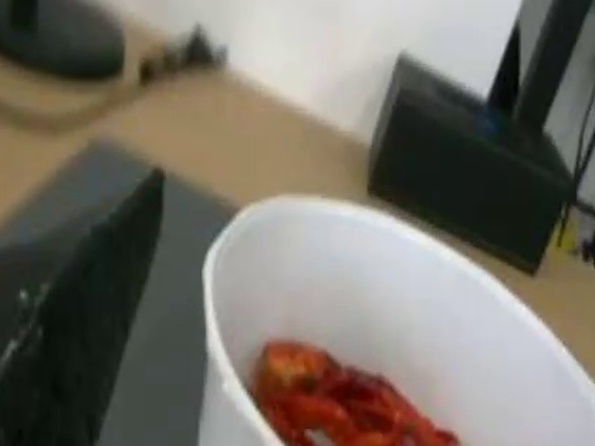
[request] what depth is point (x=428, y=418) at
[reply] about 43.4 centimeters
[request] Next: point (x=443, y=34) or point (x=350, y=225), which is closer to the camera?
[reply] point (x=350, y=225)
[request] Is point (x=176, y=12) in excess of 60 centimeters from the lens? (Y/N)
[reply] Y
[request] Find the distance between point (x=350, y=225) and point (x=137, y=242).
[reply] about 31.8 centimeters
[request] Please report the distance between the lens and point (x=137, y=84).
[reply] about 71.8 centimeters
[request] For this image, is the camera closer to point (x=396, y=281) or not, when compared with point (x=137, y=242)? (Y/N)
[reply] N
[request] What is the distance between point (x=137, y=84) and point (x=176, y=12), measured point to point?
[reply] about 14.7 centimeters
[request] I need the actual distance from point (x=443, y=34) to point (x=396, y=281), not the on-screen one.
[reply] about 41.1 centimeters
